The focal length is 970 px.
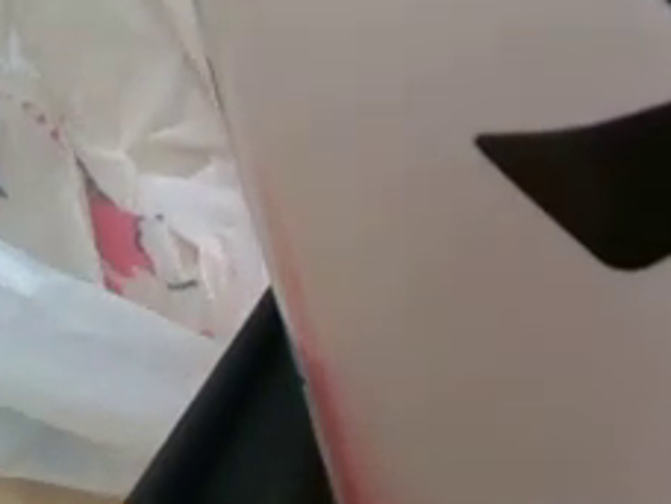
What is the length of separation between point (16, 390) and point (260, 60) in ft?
0.568

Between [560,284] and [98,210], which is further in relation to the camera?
[98,210]

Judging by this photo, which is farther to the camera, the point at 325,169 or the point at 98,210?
the point at 98,210

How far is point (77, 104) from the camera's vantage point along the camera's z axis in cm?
42.5

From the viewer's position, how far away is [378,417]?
69 millimetres

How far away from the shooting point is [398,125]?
55 mm

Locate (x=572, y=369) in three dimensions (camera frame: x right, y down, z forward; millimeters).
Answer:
(15, 7, 59)

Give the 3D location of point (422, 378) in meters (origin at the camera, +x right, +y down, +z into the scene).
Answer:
(0.006, 0.008, 0.064)

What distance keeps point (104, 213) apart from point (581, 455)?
0.342 meters

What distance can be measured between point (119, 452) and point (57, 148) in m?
0.155

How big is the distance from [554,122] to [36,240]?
0.296 metres

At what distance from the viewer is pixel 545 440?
6.3 centimetres

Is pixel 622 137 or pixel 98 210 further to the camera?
pixel 98 210

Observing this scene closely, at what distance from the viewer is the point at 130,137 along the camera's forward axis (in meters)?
0.442

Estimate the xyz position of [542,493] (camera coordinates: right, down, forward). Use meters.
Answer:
(0.014, 0.017, 0.065)

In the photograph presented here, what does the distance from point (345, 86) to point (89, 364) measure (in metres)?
0.173

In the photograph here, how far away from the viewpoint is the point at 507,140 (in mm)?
53

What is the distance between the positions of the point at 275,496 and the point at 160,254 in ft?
1.060

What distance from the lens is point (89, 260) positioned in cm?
34.7

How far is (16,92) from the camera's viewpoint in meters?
0.380

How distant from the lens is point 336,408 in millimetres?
72
